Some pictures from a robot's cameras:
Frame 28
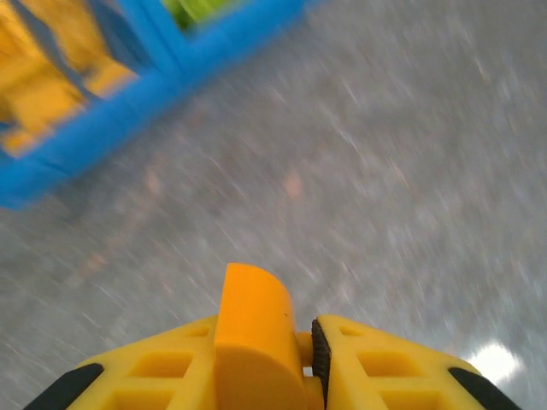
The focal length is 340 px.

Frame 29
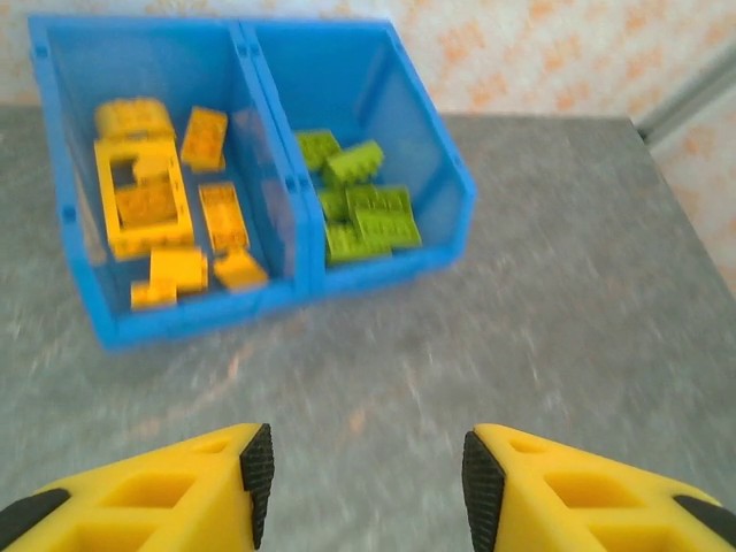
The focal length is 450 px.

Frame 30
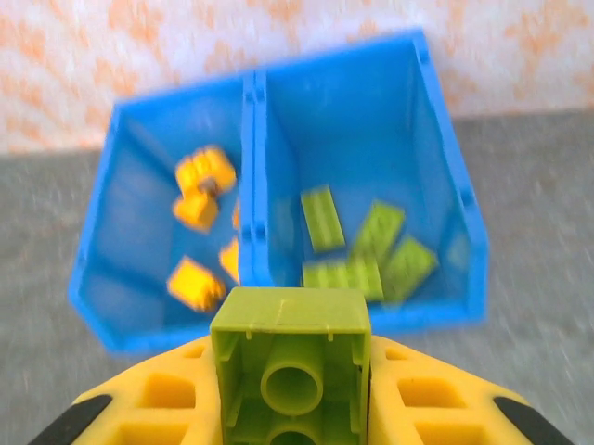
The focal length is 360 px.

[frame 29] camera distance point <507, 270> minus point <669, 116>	-19.2cm
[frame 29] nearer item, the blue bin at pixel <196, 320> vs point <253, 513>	point <253, 513>
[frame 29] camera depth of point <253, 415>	36.4cm
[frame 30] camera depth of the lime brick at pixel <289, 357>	7.0cm
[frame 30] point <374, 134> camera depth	40.3cm
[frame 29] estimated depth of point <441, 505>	37.9cm
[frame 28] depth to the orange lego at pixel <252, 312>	7.5cm
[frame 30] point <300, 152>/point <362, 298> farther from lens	point <300, 152>
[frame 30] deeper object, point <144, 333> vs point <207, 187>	point <207, 187>
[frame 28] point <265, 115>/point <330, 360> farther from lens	point <265, 115>
